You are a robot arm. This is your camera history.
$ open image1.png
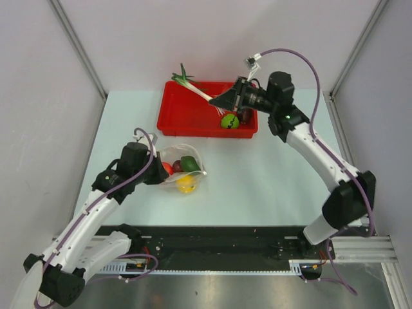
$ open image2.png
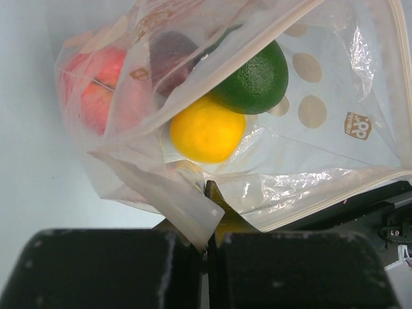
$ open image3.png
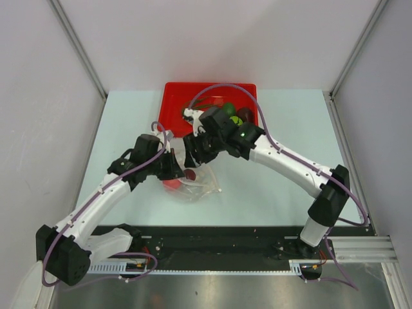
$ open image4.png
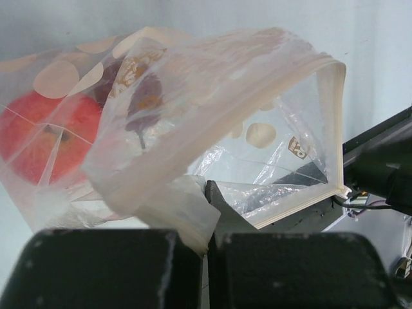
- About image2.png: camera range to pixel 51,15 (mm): 238
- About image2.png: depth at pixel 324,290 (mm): 30
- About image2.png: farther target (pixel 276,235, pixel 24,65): pixel 24,65
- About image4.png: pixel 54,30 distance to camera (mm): 211
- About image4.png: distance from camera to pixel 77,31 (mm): 220
